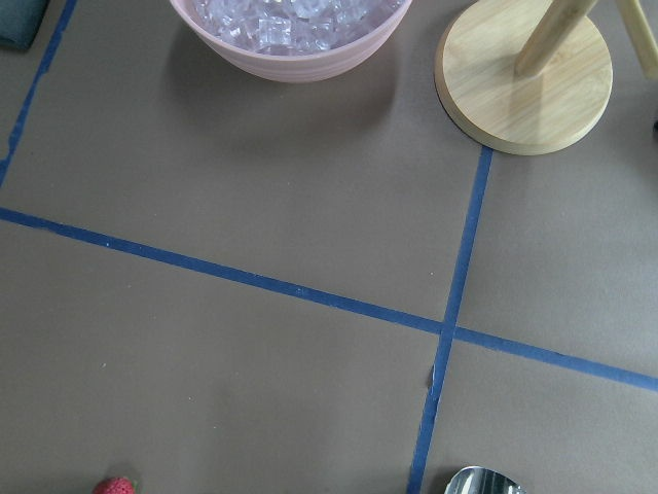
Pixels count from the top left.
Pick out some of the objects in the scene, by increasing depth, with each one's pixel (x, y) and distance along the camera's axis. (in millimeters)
1. pink bowl: [325, 65], 339 mm
2. wooden mug rack: [516, 76], 401 mm

